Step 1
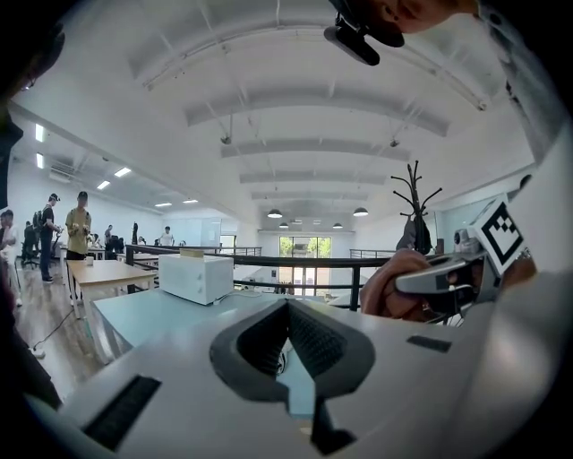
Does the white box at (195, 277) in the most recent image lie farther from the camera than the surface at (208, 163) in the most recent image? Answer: no
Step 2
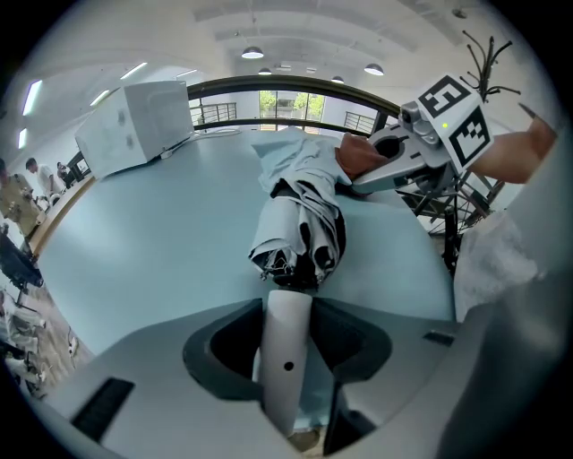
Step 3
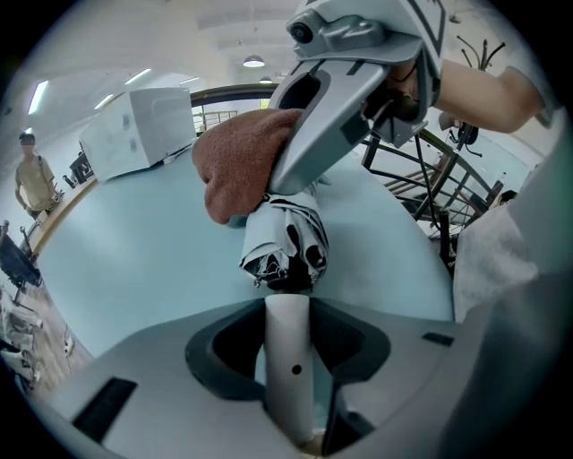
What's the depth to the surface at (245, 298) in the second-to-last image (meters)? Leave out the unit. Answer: 0.11
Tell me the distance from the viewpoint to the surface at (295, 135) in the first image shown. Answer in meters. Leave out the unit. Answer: 3.01
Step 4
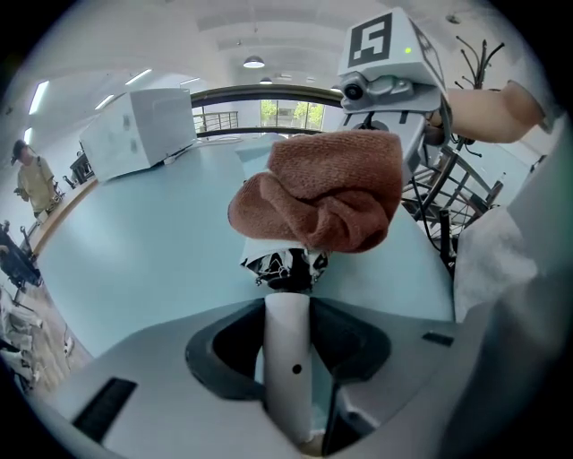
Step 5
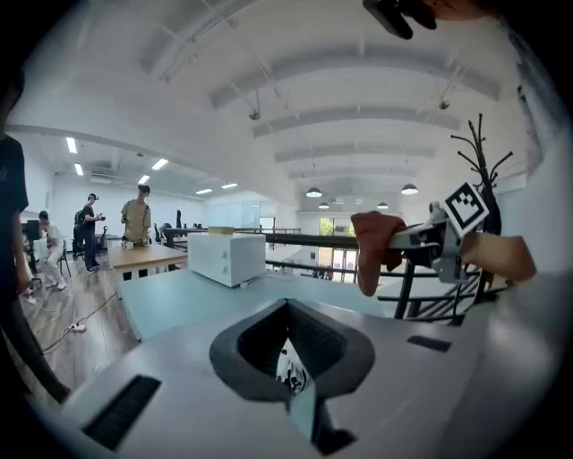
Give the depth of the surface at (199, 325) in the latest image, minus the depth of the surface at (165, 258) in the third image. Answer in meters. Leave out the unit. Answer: 0.22
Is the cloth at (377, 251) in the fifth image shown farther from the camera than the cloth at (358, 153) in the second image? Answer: yes
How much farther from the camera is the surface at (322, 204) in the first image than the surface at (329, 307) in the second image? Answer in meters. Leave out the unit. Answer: 5.94
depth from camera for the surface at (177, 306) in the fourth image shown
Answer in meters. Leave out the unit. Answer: 0.10
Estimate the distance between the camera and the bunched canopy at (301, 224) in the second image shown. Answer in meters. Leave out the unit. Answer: 0.09
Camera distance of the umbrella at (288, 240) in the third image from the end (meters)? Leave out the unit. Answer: 0.09
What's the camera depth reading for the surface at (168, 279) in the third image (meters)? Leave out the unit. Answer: 0.11
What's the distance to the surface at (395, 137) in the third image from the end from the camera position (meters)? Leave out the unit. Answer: 0.09
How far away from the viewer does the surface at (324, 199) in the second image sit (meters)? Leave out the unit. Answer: 0.10
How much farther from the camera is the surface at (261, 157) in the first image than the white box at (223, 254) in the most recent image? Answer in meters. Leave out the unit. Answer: 3.08
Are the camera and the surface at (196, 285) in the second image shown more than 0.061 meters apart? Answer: yes
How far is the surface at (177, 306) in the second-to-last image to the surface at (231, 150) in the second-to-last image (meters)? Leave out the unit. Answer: 0.49
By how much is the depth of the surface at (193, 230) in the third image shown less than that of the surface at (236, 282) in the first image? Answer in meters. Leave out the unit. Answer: 0.95
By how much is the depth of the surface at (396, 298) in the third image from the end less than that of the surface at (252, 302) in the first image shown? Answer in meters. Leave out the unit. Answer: 0.66
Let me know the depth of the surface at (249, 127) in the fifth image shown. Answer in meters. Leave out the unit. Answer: 3.20
